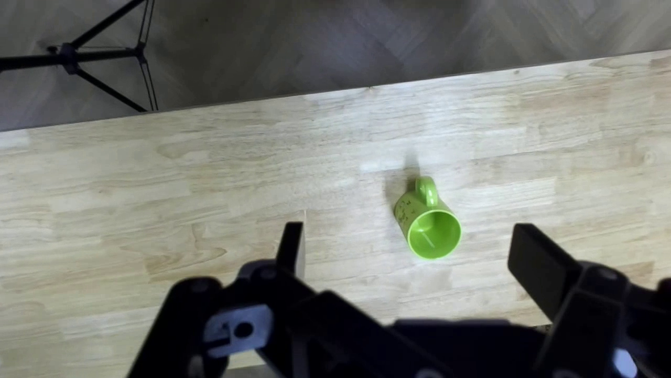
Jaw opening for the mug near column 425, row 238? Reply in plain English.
The mug near column 425, row 238 is roughly 0.076 m across.

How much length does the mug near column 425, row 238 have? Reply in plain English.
A ruler laid along the mug near column 425, row 238 would read about 0.118 m.

